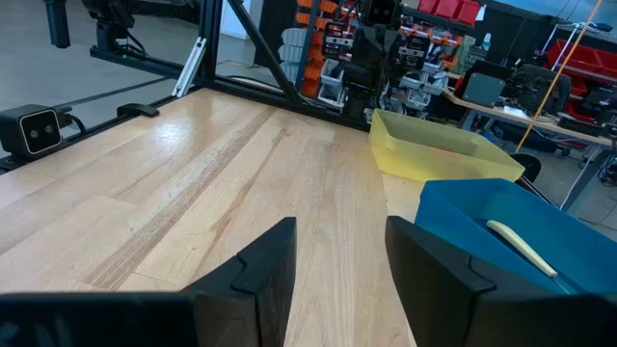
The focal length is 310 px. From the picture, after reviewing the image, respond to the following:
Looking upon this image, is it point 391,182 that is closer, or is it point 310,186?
point 310,186

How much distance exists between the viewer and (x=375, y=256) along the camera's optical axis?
365 millimetres

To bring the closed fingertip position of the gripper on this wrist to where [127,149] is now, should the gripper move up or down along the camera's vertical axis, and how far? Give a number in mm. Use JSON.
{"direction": "up", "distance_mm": 53}

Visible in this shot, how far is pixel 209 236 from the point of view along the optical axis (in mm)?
328

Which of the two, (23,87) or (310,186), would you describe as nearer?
(310,186)

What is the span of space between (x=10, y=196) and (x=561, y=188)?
3.680 m

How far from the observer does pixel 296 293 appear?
28.9 cm

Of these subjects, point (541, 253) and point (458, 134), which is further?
point (458, 134)

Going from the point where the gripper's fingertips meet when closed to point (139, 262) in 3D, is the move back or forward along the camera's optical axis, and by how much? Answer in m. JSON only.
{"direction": "forward", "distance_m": 0.171}

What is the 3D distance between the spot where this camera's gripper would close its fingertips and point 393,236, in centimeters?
1.9

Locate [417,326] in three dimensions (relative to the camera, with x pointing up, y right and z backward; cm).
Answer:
(-4.0, 2.8, -8.2)

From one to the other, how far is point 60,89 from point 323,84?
2.135m

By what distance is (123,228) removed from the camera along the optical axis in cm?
30.6

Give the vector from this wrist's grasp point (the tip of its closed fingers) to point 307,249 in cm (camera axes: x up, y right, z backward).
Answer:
(-6.4, -1.5, -23.9)

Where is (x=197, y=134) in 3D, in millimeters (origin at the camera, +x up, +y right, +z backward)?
(67, -188, -516)

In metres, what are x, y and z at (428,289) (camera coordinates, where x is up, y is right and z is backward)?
(-0.028, 0.028, -0.075)

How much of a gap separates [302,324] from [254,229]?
0.117 meters

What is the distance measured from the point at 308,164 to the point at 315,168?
0.015 m

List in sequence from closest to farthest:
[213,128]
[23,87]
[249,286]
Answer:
[249,286] → [213,128] → [23,87]

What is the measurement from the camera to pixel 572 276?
1.338ft

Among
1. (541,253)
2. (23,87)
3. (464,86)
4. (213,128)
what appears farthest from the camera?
(23,87)

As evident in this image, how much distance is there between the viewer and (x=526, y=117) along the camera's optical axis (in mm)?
2124

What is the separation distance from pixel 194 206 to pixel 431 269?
0.324 meters

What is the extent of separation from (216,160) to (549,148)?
3.458 m

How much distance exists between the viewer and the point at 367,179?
522 millimetres

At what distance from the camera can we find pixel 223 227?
13.55 inches

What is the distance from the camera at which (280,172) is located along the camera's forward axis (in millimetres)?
473
